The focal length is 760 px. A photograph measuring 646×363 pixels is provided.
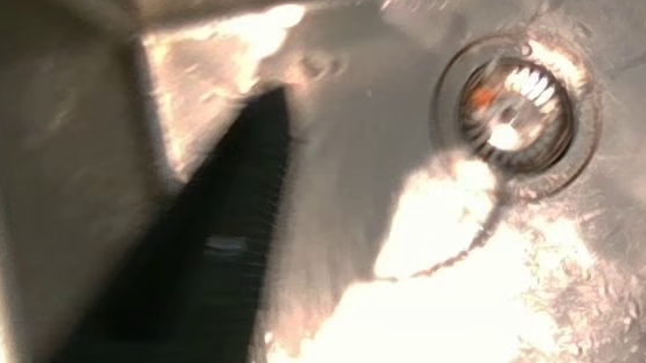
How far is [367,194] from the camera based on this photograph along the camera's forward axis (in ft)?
1.624

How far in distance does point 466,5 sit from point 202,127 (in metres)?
0.190

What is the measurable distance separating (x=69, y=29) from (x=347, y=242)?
7.91 inches

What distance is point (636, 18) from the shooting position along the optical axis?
0.499m

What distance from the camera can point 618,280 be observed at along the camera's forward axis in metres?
0.494

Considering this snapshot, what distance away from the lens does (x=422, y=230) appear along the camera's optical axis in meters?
0.494

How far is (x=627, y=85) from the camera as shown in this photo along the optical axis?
498mm

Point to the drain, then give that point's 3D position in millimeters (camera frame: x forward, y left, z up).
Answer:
[514,112], at (497, -128, 46)

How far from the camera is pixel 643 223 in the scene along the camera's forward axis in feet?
1.624

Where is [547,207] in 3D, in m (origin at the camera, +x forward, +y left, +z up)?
(0.495, -0.150, -0.018)

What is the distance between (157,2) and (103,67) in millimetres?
48

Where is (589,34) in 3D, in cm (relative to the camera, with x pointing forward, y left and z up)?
(49.8, -18.2, 10.1)

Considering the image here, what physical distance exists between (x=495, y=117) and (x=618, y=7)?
11.8cm

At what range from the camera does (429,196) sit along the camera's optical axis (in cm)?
49.6

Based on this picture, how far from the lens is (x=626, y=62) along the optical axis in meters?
0.497
